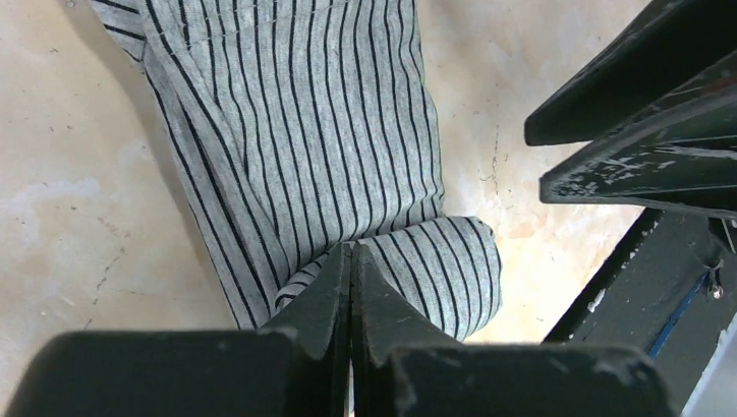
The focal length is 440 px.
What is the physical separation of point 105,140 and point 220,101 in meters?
0.036

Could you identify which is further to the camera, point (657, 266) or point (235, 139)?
point (657, 266)

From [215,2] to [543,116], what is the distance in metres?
0.117

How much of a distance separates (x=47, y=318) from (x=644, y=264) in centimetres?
30.0

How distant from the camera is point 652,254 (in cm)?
27.6

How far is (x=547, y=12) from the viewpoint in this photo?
0.221 metres

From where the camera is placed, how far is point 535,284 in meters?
0.226

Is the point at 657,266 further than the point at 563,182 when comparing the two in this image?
Yes

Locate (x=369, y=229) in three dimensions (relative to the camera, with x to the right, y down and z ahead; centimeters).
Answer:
(0.0, 0.7, 15.7)

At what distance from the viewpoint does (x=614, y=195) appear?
14.7cm

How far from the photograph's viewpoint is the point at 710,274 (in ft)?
1.001

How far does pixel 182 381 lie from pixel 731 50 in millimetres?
174

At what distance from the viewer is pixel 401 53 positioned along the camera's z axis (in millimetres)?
163

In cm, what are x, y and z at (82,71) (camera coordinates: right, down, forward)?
(-8.2, -3.9, 12.2)

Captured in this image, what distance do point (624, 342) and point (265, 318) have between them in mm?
225

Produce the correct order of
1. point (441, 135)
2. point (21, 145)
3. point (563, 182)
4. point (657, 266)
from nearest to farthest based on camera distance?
point (21, 145)
point (563, 182)
point (441, 135)
point (657, 266)

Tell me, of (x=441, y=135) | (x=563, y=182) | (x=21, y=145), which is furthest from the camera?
(x=441, y=135)

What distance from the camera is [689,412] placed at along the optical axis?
0.300 meters

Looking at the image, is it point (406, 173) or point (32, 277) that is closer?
point (32, 277)

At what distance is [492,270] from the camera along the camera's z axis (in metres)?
0.168

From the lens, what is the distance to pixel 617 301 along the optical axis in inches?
10.23

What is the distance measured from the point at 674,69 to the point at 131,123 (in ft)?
0.562

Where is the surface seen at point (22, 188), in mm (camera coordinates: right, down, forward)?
(-95, -5, 116)
